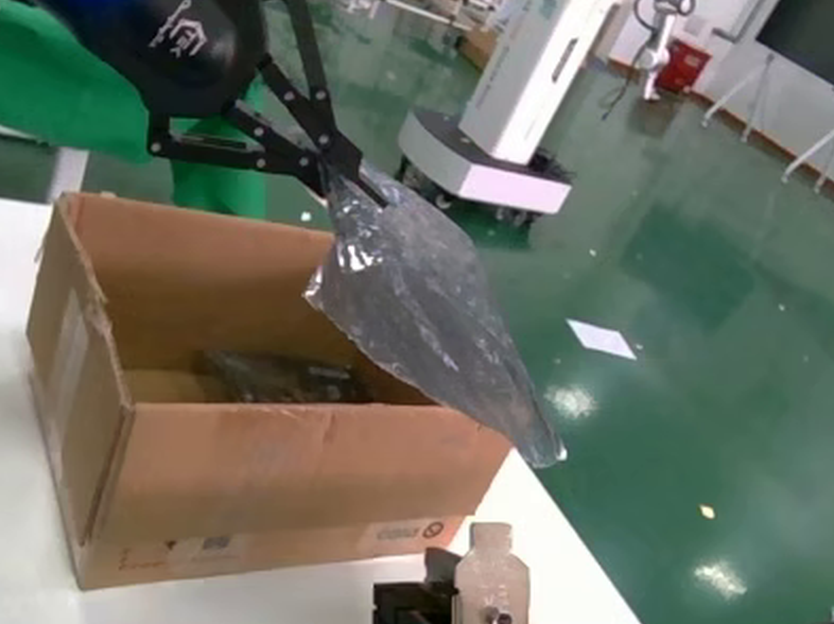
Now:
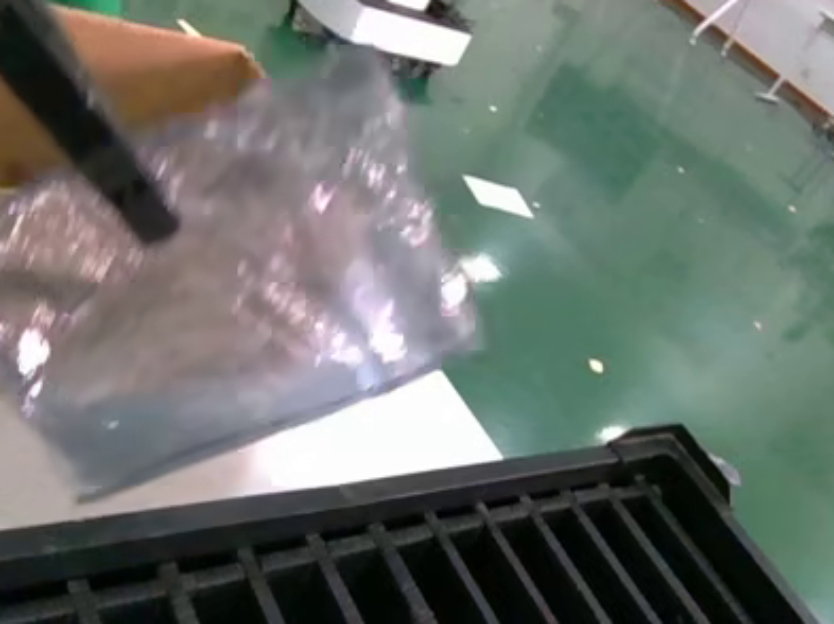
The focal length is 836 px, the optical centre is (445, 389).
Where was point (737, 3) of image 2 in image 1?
[828, 142]
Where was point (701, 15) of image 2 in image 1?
[792, 155]
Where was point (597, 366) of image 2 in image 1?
[708, 512]
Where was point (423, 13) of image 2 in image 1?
[526, 167]
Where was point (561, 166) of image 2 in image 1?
[660, 306]
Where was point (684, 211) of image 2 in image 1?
[786, 347]
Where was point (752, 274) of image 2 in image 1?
out of view
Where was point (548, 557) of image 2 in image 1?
out of view
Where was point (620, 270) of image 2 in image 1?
[725, 410]
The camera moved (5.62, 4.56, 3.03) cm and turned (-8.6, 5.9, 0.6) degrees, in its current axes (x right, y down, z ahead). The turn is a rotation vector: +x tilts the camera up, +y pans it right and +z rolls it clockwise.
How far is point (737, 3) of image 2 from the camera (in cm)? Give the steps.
In image 1: (828, 142)
Lens distortion: small
With the camera's turn undone = (828, 142) rotated by (8.6, -5.9, -0.6) degrees = (743, 8)
Parallax in x = 743 - 737 = 6 px, too small to triangulate
Depth: about 689.7 cm
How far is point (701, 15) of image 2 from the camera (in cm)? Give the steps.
In image 1: (792, 155)
Lens distortion: small
With the camera's turn undone = (792, 155) rotated by (8.6, -5.9, -0.6) degrees = (708, 21)
Parallax in x = 708 - 701 = 7 px, too small to triangulate
Depth: about 703.8 cm
